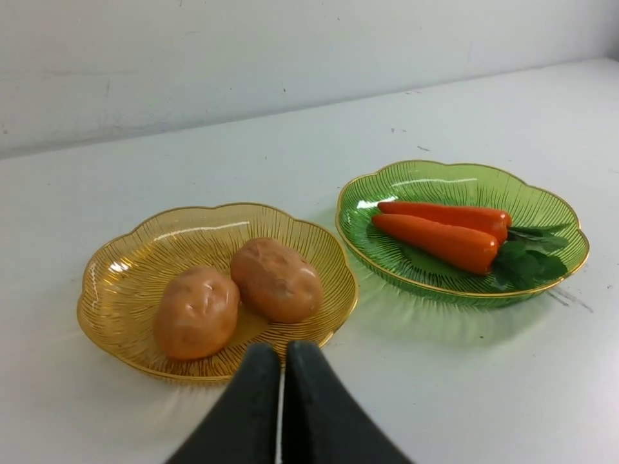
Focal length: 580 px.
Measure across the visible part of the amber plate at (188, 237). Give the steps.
Real size: about 24.5 cm
Edge pixels: (85, 333), (342, 246)
Size in the image = sqrt((342 - 85)^2 + (333 - 246)^2) = 271 px
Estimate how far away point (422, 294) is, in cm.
56.8
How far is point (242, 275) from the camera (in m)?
0.511
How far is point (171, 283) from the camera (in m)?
0.483
